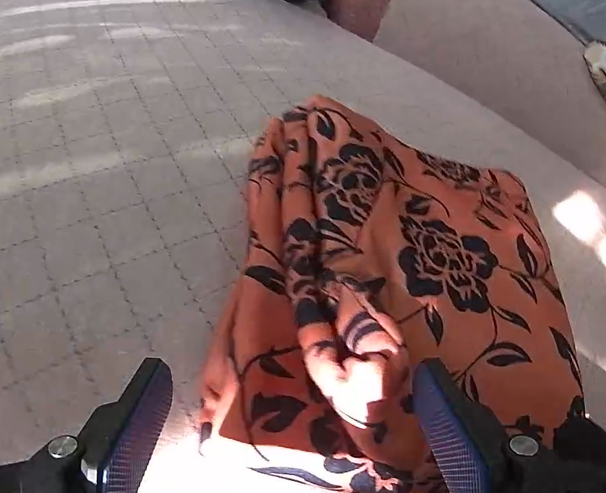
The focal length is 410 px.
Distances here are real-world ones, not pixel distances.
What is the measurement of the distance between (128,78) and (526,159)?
0.56 meters

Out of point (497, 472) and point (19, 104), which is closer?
point (497, 472)

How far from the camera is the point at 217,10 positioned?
0.45 meters

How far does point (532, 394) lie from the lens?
0.628ft

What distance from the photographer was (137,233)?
0.22 meters

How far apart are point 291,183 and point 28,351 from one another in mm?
173

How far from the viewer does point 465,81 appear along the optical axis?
62.4 cm

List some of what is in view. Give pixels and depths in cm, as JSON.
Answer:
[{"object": "pale quilted mattress", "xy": [23, 166], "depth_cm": 21.6}]

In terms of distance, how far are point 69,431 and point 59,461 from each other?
10.7 cm

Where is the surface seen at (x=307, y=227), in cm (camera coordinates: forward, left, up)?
(22.1, -0.2, 1.0)

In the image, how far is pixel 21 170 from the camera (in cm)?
21.3

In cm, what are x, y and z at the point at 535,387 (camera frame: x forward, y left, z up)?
(19.4, -13.1, -7.8)

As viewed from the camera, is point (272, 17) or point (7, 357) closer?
point (7, 357)

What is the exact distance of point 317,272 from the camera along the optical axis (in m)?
0.20

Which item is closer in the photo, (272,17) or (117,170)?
(117,170)

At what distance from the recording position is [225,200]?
0.27 m

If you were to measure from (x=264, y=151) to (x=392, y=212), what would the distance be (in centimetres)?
9.6

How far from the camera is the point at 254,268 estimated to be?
0.661 feet
